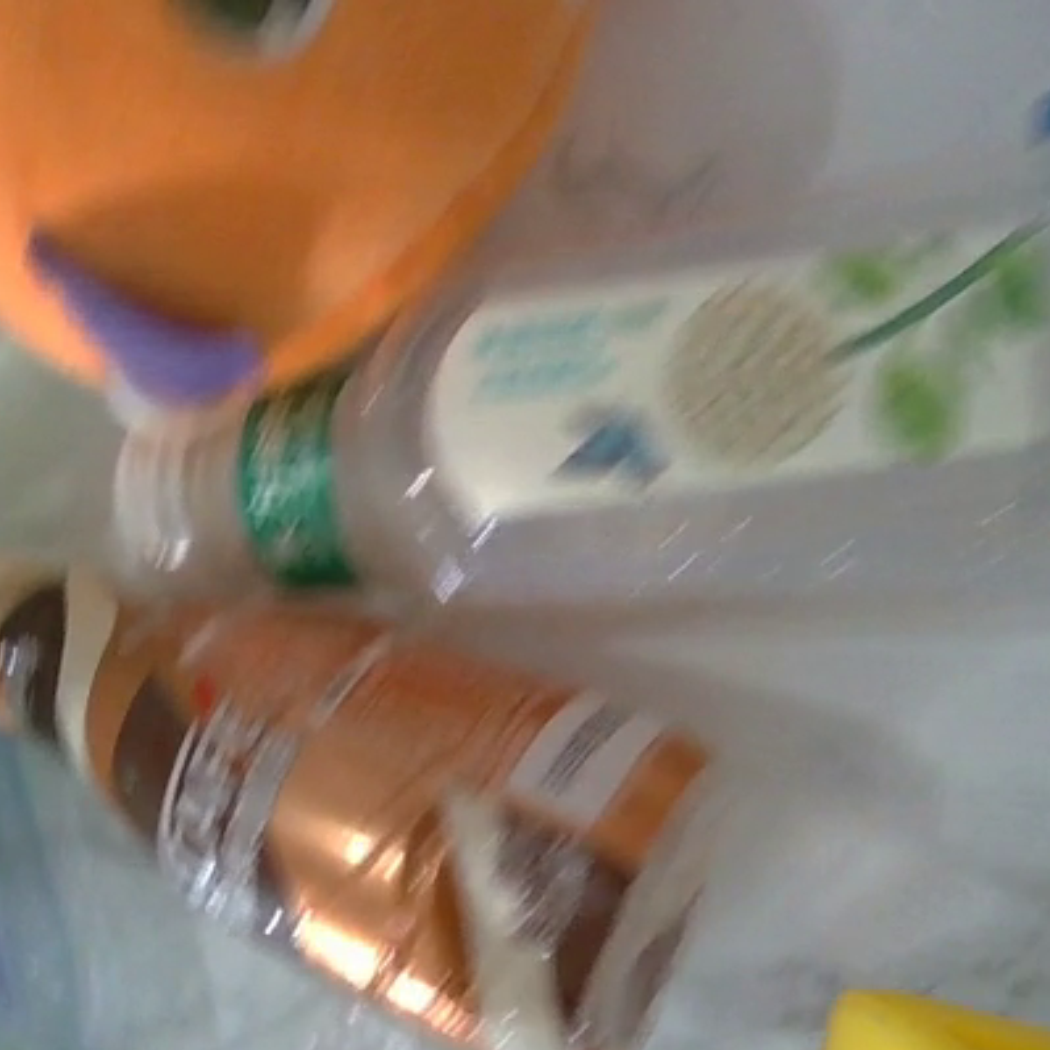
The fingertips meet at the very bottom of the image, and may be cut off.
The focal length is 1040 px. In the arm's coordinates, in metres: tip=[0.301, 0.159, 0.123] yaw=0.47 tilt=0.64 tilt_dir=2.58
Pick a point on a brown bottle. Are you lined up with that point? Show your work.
Brown bottle: pixel (385, 819)
Going straight down, the gripper lands at: (518, 948)
Error right in the picture ~ -0.020 m
Error up in the picture ~ 0.017 m
Picture right, in the arm's axes = (cos(yaw), sin(yaw)) = (cos(0.47), sin(0.47)) = (0.892, 0.453)
Picture up, in the arm's axes = (-sin(yaw), cos(yaw)) = (-0.453, 0.892)
Move = error right * picture right + error up * picture up = -0.020 * (0.892, 0.453) + 0.017 * (-0.453, 0.892) = (-0.026, 0.006) m
New position = tip + move = (0.301, 0.159) + (-0.026, 0.006) = (0.275, 0.165) m
Length of the move = sqrt((-0.026)**2 + 0.006**2) = 0.027 m
Lined up (within 0.02 m)? 0.027 >= 0.02, so no
